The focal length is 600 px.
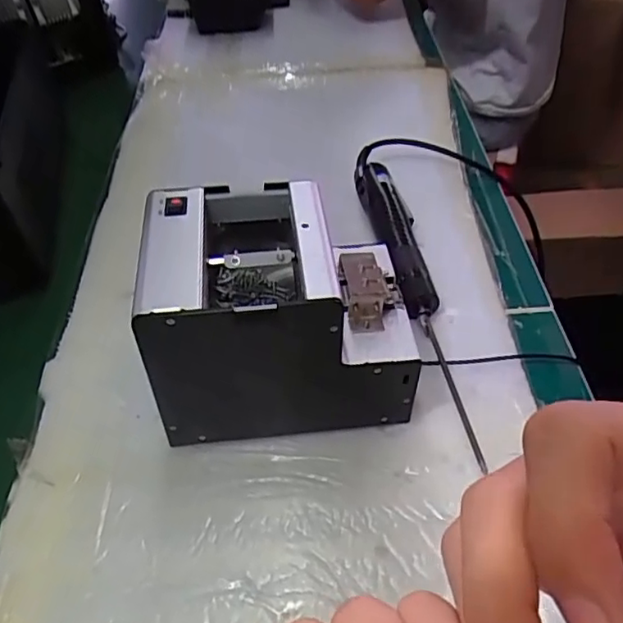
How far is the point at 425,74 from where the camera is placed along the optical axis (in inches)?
33.88

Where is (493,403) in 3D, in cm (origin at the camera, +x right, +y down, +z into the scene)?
(14.0, 7.1, 46.1)

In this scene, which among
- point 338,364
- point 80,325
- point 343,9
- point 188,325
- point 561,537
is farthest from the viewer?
point 343,9

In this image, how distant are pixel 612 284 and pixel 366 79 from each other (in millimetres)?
685

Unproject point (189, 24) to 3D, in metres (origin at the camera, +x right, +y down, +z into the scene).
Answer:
(-0.201, -0.473, 0.984)

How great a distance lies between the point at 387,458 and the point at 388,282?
13.2 cm

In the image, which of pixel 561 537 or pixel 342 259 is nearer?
pixel 561 537

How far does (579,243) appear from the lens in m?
1.080

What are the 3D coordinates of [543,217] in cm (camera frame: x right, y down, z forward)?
(48.0, -19.4, 123.4)

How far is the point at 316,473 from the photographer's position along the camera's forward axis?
1.407 feet

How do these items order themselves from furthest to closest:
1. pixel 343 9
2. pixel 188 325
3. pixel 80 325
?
1. pixel 343 9
2. pixel 80 325
3. pixel 188 325

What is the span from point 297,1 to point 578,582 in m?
1.145

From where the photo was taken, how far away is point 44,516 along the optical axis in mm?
413

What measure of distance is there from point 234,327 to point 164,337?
0.136 ft

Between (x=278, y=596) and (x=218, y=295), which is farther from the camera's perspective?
(x=218, y=295)

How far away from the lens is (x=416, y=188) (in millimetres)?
631

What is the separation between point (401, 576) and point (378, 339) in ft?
0.501

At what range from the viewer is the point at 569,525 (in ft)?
0.367

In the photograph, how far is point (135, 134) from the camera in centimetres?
76.7

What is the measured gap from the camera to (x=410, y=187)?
0.638 m

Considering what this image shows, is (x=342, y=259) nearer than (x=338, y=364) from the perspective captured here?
No

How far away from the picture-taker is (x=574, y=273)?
44.70 inches

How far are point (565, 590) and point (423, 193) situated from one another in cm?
55.2
